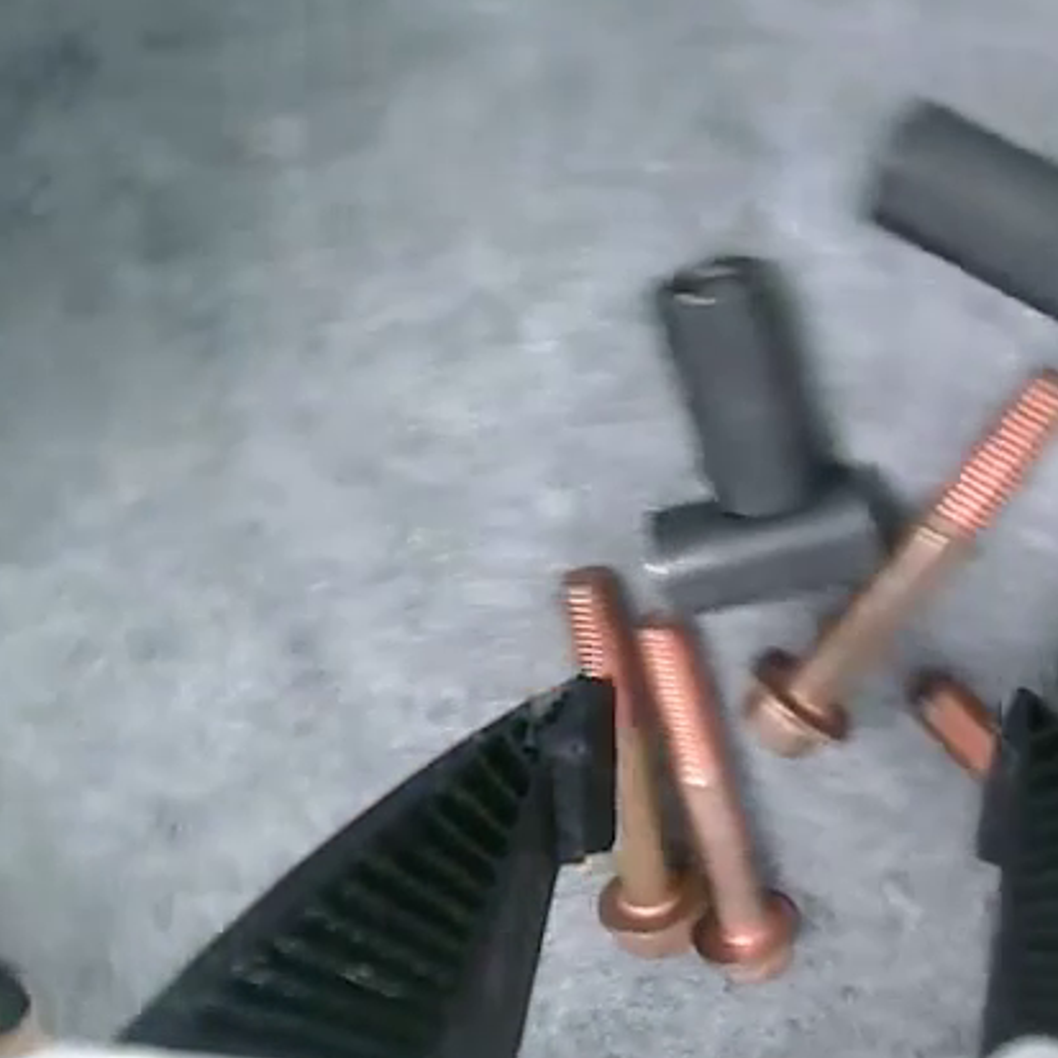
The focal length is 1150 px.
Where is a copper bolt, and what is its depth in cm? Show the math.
Pixel: (795, 708)
Edges: (769, 743), (1009, 402)
Size in pixels = sqrt((1009 - 769)^2 + (743 - 402)^2) = 417 px
Actual size ≈ 6.8 cm
Distance = focal length * actual size / size in pixels = 1150 * 6.8 / 417 = 18.8 cm
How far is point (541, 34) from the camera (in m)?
0.162
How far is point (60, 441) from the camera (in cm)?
18.8
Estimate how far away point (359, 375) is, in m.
0.183
